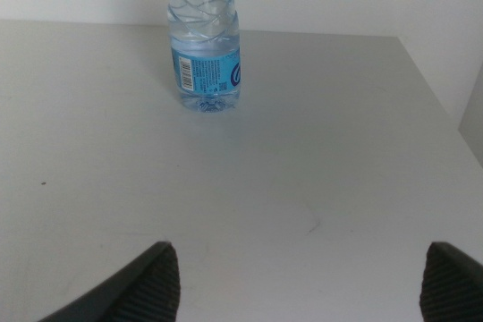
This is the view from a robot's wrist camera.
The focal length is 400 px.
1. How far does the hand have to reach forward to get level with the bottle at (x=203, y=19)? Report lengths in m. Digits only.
0.285
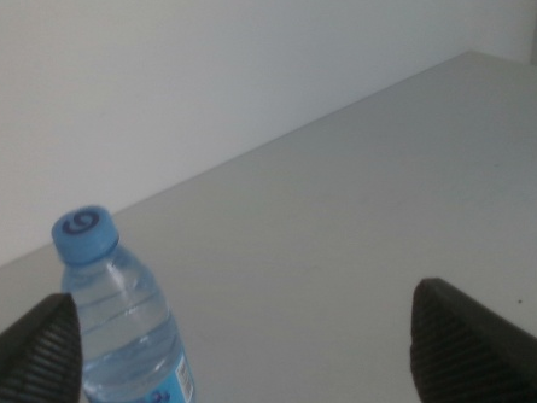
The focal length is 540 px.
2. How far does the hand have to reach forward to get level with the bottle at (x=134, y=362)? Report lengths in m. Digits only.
0.153
